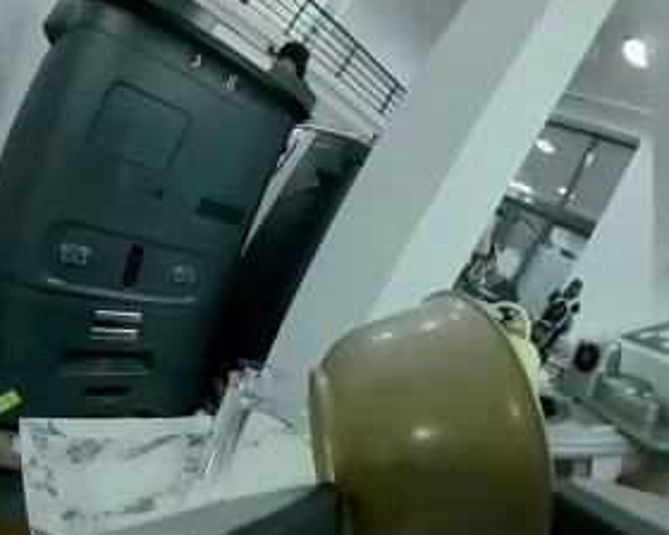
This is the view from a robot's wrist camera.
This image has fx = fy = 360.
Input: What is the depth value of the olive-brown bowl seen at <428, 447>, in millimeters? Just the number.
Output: 74
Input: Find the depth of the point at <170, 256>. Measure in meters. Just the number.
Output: 0.796
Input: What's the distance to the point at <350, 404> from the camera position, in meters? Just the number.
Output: 0.088
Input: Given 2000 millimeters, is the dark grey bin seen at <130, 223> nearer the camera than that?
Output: Yes
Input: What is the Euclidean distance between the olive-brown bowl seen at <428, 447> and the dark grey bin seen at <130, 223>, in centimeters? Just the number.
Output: 77.4
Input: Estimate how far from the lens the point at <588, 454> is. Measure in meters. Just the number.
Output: 0.106
